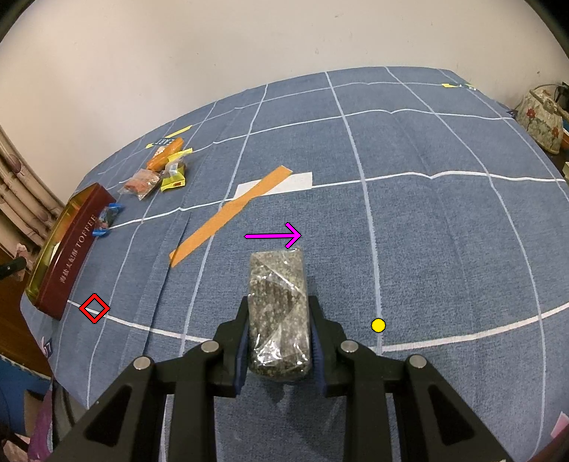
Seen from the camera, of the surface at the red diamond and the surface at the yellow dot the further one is the surface at the red diamond.
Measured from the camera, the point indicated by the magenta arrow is 0.162 meters away.
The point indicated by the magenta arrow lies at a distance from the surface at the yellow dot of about 0.082 meters.
